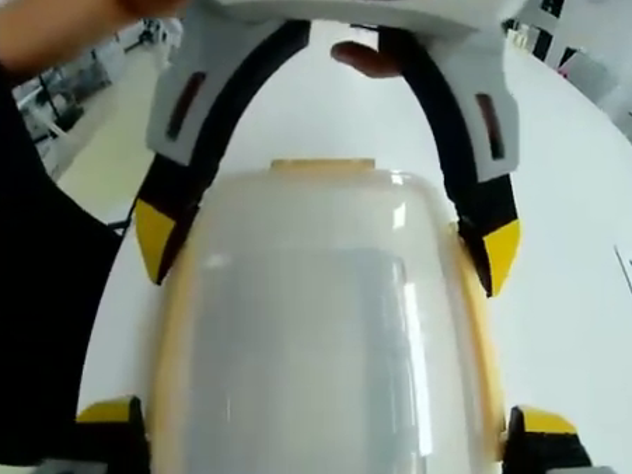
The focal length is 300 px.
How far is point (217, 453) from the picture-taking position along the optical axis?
5.44 inches

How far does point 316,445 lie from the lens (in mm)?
143

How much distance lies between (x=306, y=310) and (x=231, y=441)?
102 mm

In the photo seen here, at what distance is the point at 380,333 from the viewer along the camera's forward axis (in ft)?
0.614

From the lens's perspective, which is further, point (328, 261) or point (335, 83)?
point (335, 83)

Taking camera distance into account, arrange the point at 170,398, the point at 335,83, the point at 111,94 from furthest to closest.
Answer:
the point at 111,94 → the point at 335,83 → the point at 170,398

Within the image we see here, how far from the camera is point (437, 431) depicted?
0.471 feet

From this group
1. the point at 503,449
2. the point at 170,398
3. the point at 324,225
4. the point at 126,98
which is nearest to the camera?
the point at 503,449

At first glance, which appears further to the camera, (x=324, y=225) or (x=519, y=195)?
(x=519, y=195)

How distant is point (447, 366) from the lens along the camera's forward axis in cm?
17.0

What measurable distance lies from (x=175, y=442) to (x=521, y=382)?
249 mm

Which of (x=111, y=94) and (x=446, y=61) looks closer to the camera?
(x=446, y=61)

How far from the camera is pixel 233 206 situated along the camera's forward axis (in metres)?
0.262

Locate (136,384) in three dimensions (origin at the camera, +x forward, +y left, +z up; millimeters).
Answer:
(162, 130, -100)

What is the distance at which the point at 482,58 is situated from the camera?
0.077 m

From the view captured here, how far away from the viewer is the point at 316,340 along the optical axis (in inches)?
7.29

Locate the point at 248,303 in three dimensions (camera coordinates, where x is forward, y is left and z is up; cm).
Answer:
(20.3, 4.8, -4.7)

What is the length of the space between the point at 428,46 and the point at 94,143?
2.749 metres

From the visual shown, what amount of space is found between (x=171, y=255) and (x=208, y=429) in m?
0.113

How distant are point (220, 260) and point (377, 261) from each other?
0.123 metres

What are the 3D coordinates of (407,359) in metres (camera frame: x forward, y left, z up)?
(0.175, -0.060, -0.079)

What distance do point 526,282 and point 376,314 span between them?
0.145 metres

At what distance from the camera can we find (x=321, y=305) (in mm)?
201
